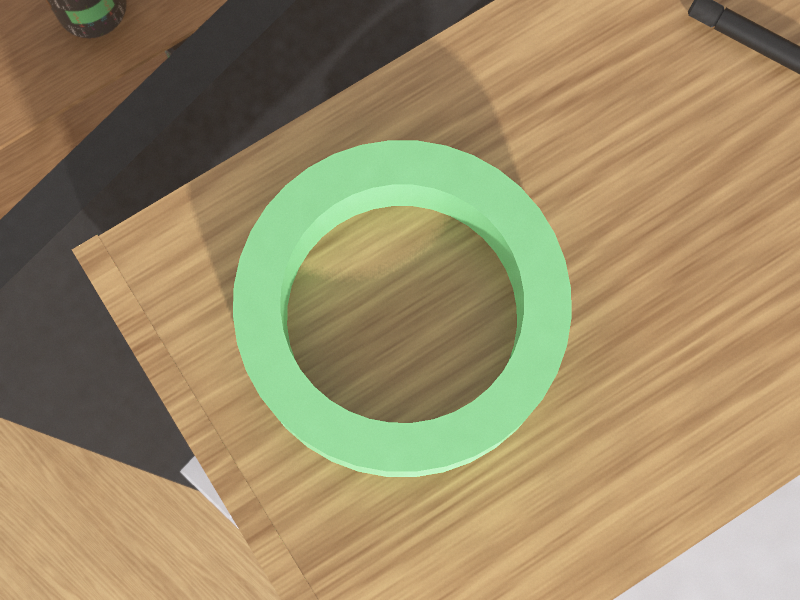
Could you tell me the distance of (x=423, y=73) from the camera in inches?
16.85

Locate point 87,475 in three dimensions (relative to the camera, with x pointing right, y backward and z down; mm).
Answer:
(-403, -1604, 227)

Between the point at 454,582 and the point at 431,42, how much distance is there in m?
0.18

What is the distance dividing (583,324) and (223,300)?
0.12 m

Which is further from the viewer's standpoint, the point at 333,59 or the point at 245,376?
the point at 333,59

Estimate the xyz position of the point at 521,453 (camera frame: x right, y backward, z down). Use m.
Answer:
(0.039, -0.401, 0.050)

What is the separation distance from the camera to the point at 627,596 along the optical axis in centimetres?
98.4

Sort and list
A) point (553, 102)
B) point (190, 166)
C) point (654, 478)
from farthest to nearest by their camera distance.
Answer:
point (190, 166), point (553, 102), point (654, 478)

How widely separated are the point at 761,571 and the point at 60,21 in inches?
32.04

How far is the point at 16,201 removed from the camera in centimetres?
143.2

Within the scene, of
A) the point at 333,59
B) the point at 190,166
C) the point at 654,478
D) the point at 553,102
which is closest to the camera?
the point at 654,478

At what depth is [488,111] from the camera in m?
0.42

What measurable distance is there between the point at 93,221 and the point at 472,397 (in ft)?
0.60

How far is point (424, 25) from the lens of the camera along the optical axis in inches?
25.81

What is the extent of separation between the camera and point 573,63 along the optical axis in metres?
0.43

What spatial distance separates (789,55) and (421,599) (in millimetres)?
219

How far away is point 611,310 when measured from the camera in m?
0.41

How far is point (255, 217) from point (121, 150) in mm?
93

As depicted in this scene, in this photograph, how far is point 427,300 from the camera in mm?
411

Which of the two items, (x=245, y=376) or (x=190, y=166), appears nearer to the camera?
(x=245, y=376)

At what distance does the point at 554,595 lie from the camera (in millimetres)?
392

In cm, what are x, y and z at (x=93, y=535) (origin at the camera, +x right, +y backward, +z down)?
(-39.2, -158.8, 30.1)

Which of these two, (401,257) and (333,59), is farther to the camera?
(333,59)
